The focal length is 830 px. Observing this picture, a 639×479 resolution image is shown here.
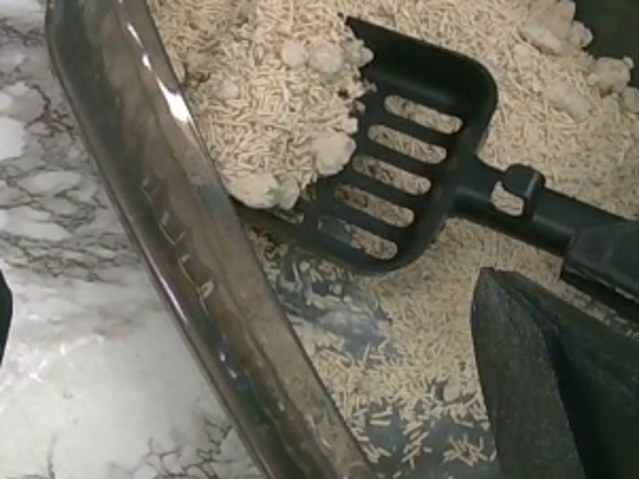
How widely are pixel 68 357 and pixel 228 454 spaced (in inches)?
3.11

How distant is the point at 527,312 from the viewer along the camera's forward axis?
0.396 ft

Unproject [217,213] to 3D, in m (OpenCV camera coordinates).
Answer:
(-0.034, -0.009, 0.279)

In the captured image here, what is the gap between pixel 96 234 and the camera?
1.198 feet

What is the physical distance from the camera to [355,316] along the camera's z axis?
375 mm

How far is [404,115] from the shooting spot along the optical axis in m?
0.354

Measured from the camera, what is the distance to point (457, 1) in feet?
1.313

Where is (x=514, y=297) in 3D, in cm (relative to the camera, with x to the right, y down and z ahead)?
(2.9, 0.9, 12.8)

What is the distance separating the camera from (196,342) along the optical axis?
0.296 metres

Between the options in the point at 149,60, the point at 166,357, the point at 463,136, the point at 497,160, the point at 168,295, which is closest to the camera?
the point at 149,60

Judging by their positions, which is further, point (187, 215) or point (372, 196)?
point (372, 196)

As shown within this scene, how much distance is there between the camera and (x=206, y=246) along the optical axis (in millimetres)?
282

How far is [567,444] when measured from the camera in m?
0.106

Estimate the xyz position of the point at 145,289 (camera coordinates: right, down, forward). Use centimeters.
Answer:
(-7.7, 2.2, 36.4)

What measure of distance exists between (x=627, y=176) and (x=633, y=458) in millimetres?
348

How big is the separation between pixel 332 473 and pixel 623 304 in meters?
0.121

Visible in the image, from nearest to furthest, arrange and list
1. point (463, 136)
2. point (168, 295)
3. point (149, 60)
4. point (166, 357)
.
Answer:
point (149, 60), point (168, 295), point (463, 136), point (166, 357)

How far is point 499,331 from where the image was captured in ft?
0.443

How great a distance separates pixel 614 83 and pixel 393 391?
0.182m

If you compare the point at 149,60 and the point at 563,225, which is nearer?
the point at 149,60

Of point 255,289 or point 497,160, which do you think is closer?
point 255,289

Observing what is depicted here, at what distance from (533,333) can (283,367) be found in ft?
0.562

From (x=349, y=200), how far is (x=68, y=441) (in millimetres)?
153
